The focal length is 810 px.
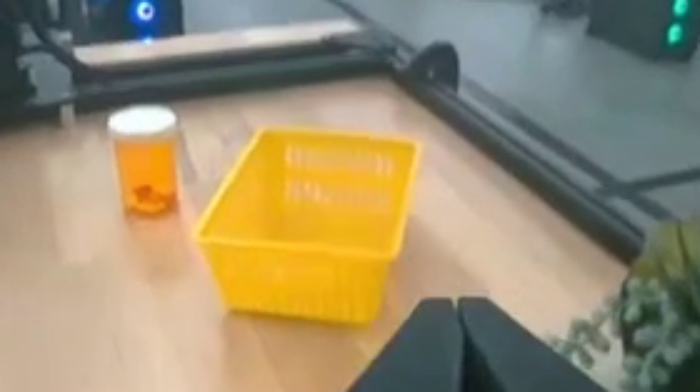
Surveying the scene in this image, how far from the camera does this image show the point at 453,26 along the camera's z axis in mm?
4075

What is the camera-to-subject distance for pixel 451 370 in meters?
0.081

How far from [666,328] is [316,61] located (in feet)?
1.730

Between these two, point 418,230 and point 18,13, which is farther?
point 18,13

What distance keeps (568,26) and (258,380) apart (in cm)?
401.4

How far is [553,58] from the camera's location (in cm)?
365.6

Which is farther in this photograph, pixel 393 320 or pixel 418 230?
pixel 418 230

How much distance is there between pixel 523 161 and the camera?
62.7 centimetres

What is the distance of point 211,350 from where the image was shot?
44.1 centimetres

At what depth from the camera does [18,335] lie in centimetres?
44.8

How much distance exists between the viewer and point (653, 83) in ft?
11.136

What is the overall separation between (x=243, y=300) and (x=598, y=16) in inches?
148.88

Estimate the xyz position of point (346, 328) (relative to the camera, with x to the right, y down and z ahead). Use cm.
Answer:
(-0.2, 7.6, 46.0)

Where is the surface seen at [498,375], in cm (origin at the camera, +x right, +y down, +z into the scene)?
(1.5, 1.8, 7.8)

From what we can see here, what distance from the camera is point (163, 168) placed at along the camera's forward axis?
1.833 feet

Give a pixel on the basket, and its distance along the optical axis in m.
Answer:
[308,223], 0.557 m

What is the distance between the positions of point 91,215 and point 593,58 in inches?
135.02

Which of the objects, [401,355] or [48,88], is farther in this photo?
[48,88]
